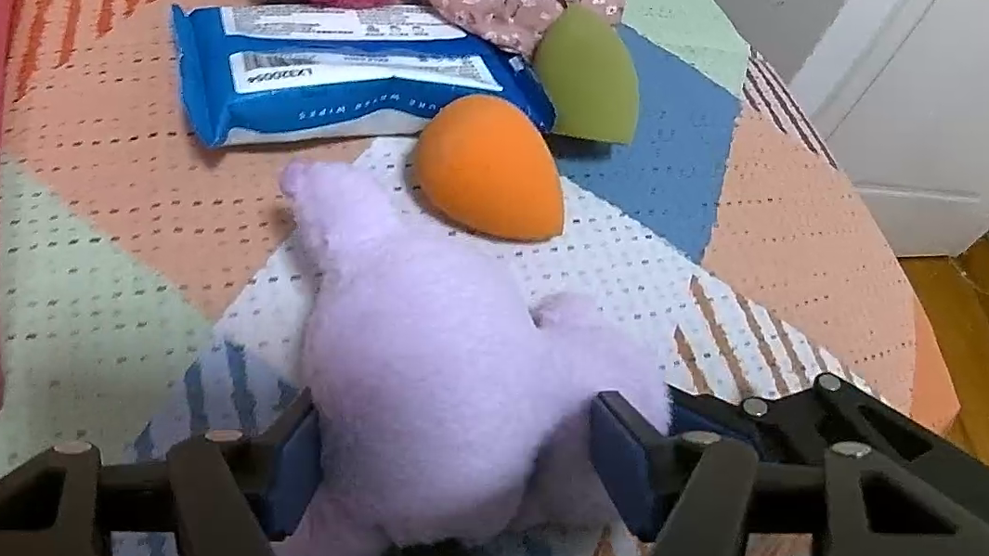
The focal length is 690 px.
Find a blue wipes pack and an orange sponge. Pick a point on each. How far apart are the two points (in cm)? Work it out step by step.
Blue wipes pack: at (347, 76), depth ≈ 21.9 cm
Orange sponge: at (491, 169), depth ≈ 21.2 cm
Offset across the image ≈ 5.6 cm
Depth offset = 21.9 - 21.2 = 0.7 cm
Total distance = √(offset across the image² + depth offset²) = √(5.6² + 0.7²) = 5.6 cm
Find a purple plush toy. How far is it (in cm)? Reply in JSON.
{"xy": [440, 359], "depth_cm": 14.0}
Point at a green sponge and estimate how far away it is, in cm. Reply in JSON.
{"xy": [584, 71], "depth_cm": 24.2}
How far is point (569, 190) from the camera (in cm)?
25.2
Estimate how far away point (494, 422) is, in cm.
13.8
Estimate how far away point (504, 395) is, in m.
0.141
